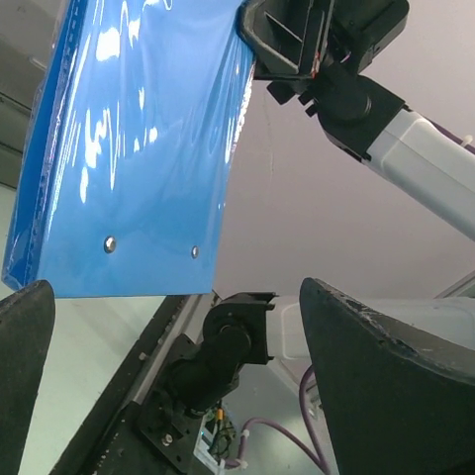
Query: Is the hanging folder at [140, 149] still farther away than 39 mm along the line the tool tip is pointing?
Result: Yep
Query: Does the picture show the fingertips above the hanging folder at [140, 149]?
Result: Nope
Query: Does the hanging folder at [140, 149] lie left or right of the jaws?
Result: left
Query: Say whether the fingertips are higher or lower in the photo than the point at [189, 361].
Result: Higher
